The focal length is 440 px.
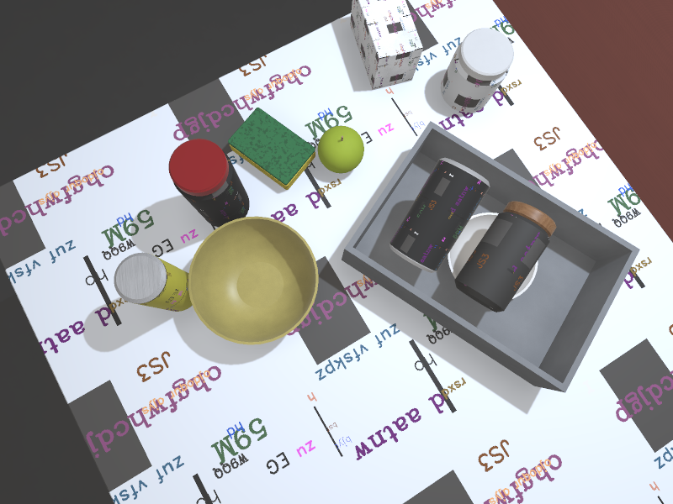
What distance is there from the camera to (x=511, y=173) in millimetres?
551

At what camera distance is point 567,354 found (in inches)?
20.87

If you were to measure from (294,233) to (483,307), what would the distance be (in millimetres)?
270

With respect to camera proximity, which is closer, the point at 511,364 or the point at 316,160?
the point at 511,364

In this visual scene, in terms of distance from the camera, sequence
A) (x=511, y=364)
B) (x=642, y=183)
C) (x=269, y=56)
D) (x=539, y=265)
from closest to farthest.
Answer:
(x=511, y=364) → (x=539, y=265) → (x=269, y=56) → (x=642, y=183)

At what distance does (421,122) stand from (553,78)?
0.405 meters

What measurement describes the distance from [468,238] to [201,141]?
1.190ft

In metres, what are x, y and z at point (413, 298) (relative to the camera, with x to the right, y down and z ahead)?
(0.094, 0.057, 0.540)

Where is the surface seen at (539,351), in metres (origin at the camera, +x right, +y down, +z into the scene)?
(0.267, 0.131, 0.580)

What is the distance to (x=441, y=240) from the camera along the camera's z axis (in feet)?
1.621

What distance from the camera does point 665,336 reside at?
59.3 cm

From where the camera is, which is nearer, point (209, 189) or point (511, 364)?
point (209, 189)

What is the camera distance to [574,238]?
0.589 metres

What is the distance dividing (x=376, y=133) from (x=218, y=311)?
330 millimetres

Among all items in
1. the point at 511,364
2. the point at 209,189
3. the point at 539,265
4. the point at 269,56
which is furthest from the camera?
the point at 269,56

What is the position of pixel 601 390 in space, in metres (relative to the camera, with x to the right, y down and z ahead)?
(0.346, 0.181, 0.576)

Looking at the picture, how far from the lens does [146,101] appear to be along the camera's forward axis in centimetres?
163.1

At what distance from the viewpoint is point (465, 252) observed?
1.964 ft

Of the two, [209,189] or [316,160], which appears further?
[316,160]

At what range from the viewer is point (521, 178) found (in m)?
0.550

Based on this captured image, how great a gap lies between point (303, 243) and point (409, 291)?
14.0cm

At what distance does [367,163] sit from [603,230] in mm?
312

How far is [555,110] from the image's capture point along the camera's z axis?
654mm
